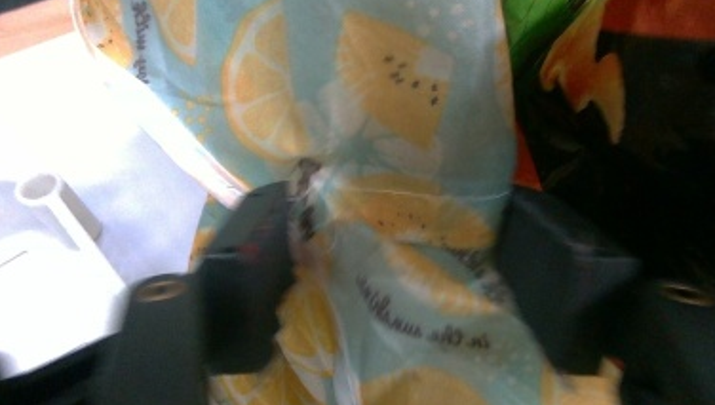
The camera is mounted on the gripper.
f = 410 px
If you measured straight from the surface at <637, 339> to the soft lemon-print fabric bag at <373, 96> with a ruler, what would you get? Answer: about 6.3 centimeters
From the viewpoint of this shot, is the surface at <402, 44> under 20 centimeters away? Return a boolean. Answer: true
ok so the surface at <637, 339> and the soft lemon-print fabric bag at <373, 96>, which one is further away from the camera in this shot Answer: the soft lemon-print fabric bag at <373, 96>
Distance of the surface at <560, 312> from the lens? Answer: about 7.5 centimeters
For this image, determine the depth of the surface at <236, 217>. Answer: about 8.4 centimeters
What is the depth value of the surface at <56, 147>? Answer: about 21.8 centimeters
